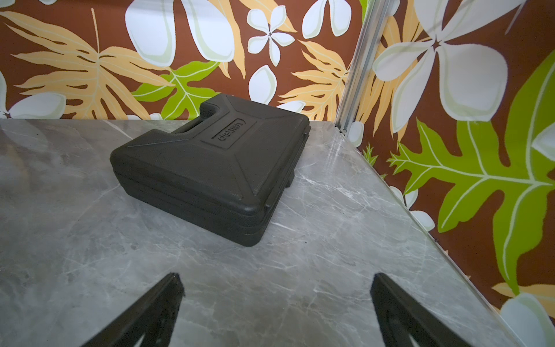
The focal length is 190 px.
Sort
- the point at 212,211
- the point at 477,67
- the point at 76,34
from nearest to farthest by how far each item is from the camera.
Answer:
the point at 212,211 < the point at 477,67 < the point at 76,34

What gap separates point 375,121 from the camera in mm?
436

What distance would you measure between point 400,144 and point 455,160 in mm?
102

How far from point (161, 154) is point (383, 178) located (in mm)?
415

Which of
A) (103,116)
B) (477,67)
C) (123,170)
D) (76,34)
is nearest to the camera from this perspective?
(123,170)

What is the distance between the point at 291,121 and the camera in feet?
1.044

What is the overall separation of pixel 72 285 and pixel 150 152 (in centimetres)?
13.2

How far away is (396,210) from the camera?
287 mm

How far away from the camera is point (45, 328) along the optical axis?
152 millimetres

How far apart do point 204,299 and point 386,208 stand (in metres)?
0.260

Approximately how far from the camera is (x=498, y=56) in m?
0.225

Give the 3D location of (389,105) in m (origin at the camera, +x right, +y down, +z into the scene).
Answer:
(0.228, -0.127, 0.391)

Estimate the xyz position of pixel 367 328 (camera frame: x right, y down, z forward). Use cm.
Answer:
(8.2, 13.0, 17.4)

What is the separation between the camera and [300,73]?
0.448 meters

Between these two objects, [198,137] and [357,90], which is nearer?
[198,137]

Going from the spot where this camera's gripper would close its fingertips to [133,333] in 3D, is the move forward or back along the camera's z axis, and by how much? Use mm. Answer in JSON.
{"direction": "back", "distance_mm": 30}

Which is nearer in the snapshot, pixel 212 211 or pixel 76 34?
pixel 212 211

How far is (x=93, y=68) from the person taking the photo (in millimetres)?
370

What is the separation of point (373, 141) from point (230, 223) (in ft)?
1.256

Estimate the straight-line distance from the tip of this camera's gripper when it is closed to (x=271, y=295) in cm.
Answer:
10.8

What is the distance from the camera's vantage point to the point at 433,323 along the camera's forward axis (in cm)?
6.4

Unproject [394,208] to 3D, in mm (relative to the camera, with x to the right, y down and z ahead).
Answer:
(175, 49, 290)

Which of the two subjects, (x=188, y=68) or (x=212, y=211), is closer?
(x=212, y=211)

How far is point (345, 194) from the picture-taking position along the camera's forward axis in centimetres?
30.0

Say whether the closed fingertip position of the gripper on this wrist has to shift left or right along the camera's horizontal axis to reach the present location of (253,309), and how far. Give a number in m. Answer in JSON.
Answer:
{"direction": "left", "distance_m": 0.021}

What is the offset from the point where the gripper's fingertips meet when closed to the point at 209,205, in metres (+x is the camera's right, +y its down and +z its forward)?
(-0.067, -0.020, 0.099)

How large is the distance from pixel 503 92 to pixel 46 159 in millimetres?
611
